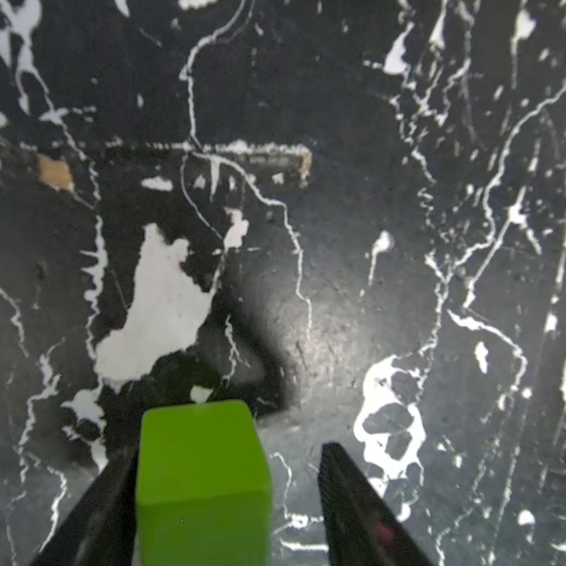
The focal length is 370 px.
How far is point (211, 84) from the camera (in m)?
0.084
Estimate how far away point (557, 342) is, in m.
0.119
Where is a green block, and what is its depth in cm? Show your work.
Pixel: (202, 488)
Edge pixels: (136, 496), (271, 496)
Apparent span = 271 - 136 = 135 px
Real span ≈ 2.7 cm
Distance = focal length · real span / apparent span = 370 · 2.7 / 135 = 7.4 cm
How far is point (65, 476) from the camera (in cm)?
10.2
